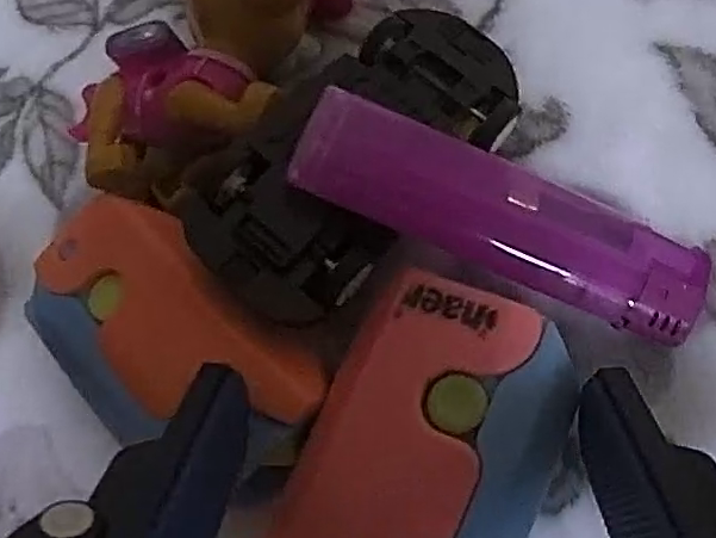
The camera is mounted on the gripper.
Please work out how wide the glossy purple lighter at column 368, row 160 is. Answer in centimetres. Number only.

1.9

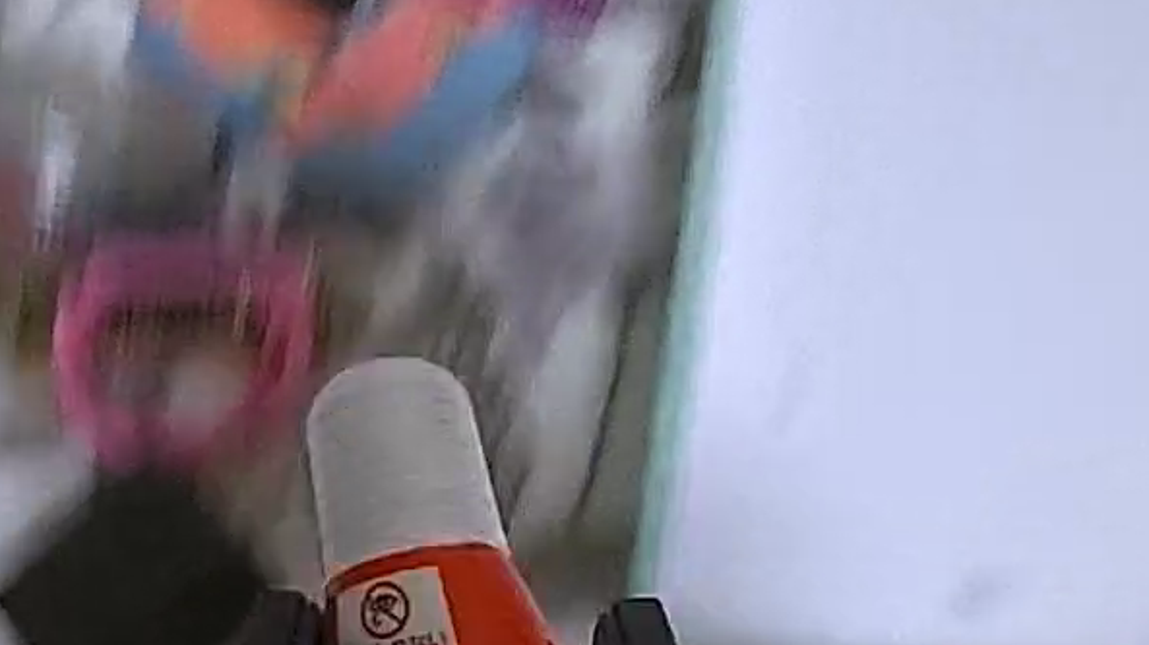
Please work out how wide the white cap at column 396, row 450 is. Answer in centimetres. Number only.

1.8

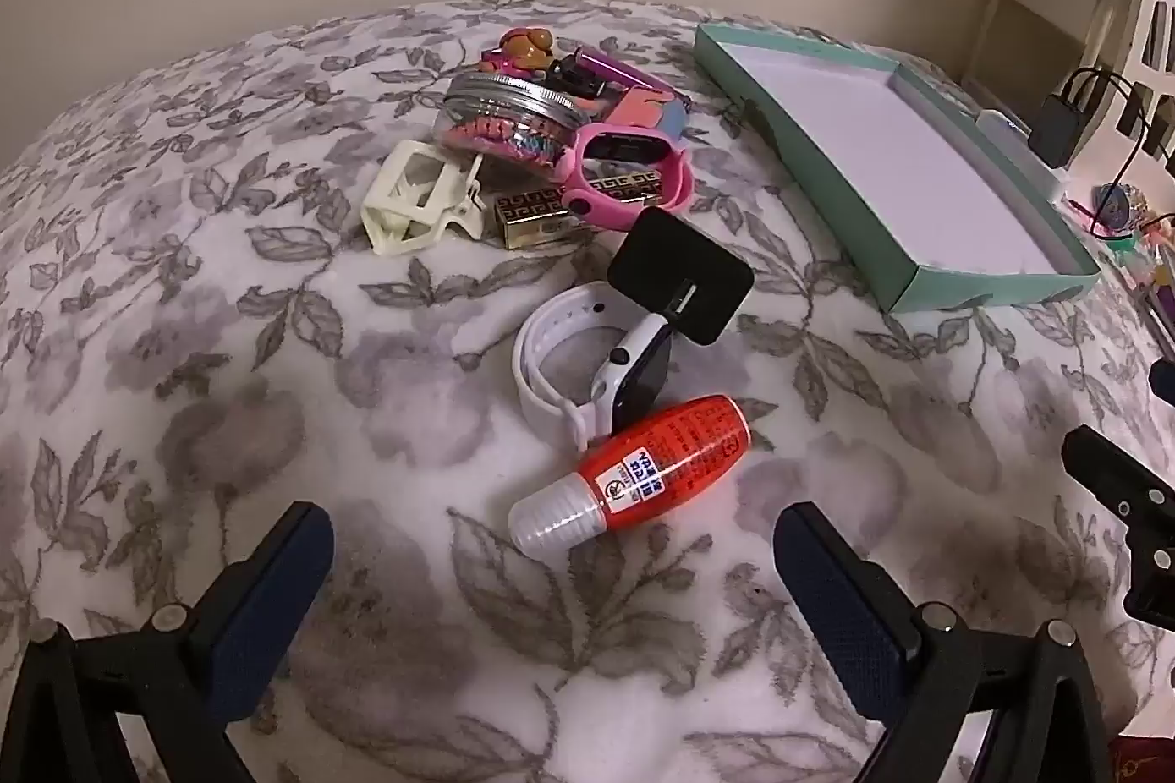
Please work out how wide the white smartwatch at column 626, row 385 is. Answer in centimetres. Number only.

5.1

